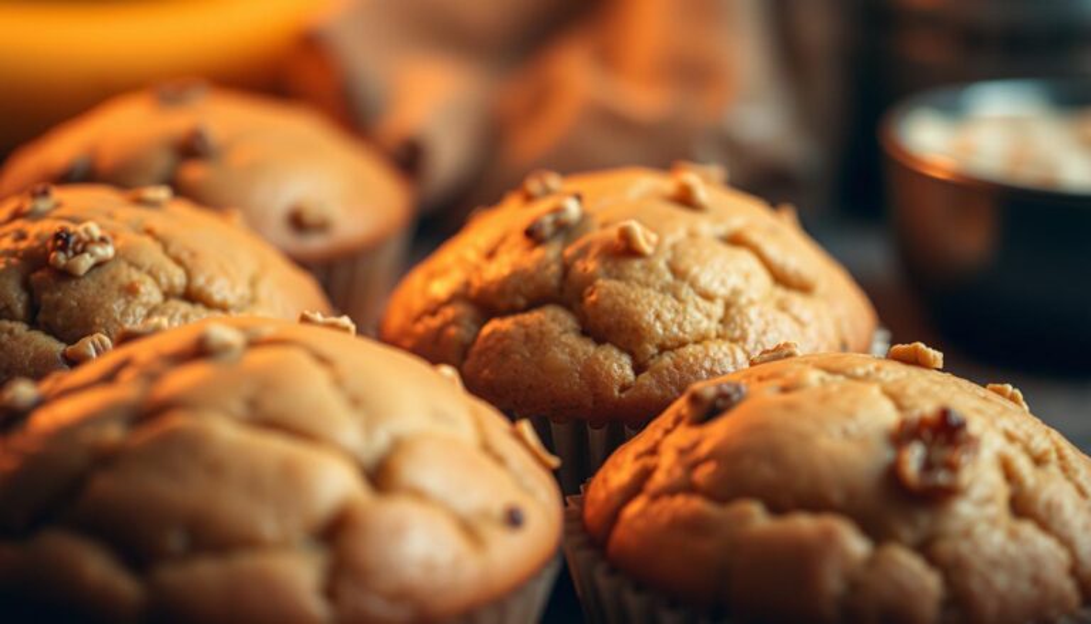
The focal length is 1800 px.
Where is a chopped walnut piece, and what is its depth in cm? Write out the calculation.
Position in the image: (932, 452)
Edge pixels: (915, 493), (951, 410)
Size in pixels = √((951 - 915)² + (493 - 410)²) = 90 px
Actual size ≈ 1.2 cm
Distance = focal length · actual size / size in pixels = 1800 · 1.2 / 90 = 24.0 cm
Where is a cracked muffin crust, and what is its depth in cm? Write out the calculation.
Position in the image: (620, 294)
Edge pixels: (385, 316), (850, 277)
Size in pixels = √((850 - 385)² + (316 - 277)²) = 467 px
Actual size ≈ 7.4 cm
Distance = focal length · actual size / size in pixels = 1800 · 7.4 / 467 = 28.5 cm
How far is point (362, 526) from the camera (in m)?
0.22
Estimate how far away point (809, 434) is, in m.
0.23
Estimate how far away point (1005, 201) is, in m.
0.36
